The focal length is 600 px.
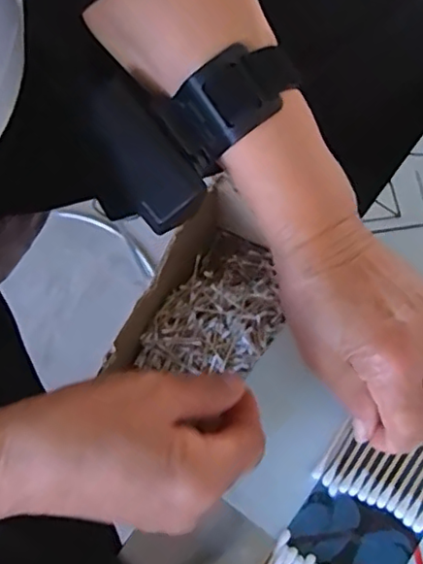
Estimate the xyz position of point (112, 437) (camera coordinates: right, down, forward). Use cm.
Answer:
(-3.9, 6.2, 24.0)

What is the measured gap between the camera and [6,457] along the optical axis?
9.23 inches

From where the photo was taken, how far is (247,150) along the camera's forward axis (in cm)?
28.2

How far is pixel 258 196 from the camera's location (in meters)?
0.290

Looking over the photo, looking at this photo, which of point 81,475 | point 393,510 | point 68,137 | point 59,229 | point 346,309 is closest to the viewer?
point 81,475

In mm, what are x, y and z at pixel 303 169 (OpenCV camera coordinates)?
(44, -54, 287)

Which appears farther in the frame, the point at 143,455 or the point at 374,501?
the point at 374,501

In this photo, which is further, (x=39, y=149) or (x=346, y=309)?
(x=39, y=149)

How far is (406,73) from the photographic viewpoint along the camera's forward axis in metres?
0.438

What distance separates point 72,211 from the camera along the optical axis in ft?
2.952

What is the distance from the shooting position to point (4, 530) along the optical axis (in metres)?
0.280

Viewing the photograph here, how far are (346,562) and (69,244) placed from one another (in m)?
0.675

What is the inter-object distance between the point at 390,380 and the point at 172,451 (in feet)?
0.332

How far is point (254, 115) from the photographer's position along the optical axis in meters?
0.271

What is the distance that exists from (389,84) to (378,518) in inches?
12.10

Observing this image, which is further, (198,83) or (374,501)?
(374,501)

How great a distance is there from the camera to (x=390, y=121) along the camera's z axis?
0.448 metres

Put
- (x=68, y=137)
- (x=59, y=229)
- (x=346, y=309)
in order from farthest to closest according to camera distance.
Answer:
(x=59, y=229)
(x=68, y=137)
(x=346, y=309)

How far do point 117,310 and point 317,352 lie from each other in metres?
0.587

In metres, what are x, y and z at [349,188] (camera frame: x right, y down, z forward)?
(0.071, -0.048, 0.303)

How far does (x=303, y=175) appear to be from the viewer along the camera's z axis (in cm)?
28.6

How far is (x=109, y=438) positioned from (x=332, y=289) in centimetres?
11.9

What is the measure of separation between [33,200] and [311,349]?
230mm
